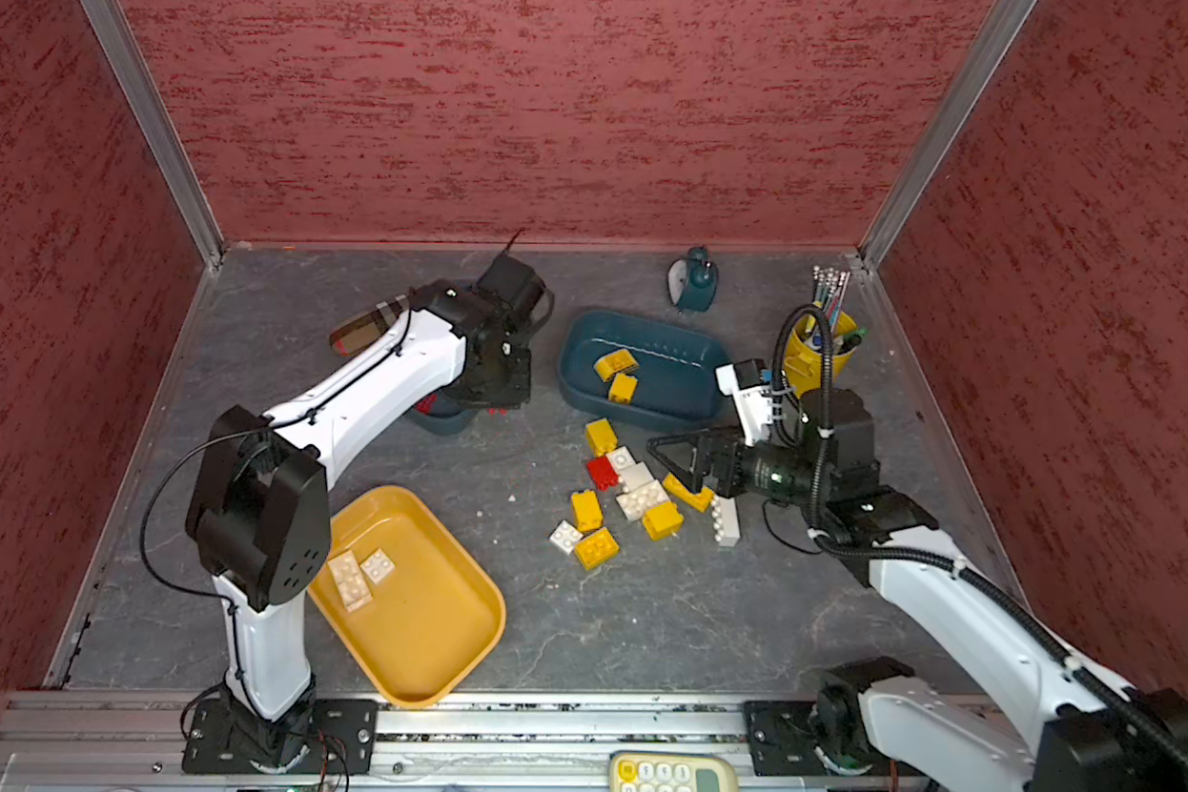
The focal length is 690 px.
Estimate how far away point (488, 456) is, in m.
0.980
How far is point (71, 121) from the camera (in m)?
0.887
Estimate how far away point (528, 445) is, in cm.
100.0
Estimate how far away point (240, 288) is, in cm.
119.2
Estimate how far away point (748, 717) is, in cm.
76.5
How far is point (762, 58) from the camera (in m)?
0.993
